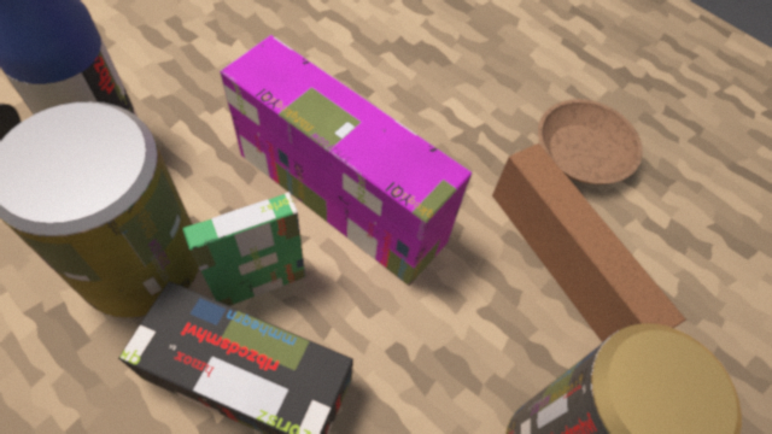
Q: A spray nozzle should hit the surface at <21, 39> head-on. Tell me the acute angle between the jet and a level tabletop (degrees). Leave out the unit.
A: 22
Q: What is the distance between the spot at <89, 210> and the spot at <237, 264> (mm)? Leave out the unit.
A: 81
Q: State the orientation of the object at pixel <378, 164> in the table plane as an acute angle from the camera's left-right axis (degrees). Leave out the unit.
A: 39
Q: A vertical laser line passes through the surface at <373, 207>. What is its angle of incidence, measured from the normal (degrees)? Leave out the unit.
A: 90
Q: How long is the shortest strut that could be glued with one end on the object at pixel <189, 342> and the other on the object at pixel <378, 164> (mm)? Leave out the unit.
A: 67
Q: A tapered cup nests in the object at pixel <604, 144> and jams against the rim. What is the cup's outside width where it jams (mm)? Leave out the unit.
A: 69
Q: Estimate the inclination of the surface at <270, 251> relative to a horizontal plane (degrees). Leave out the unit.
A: 90
